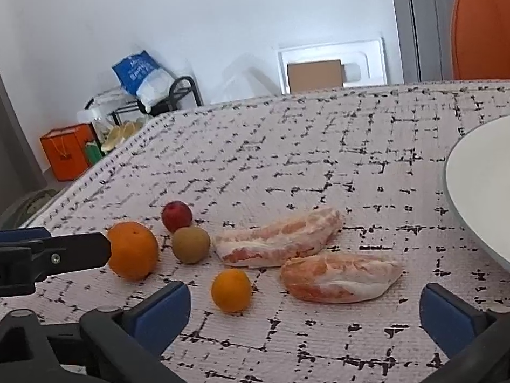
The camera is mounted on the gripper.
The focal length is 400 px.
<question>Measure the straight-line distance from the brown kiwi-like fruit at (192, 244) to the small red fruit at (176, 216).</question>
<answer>roughly 3.6cm</answer>
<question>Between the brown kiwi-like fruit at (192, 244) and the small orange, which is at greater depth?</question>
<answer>The farther one is the brown kiwi-like fruit.</answer>
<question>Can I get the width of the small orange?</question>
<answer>Maybe 2.4cm.</answer>
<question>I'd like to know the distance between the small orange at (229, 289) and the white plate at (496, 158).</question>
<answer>19.9cm</answer>
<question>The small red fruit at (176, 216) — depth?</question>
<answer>It's roughly 28.8cm from the lens.</answer>
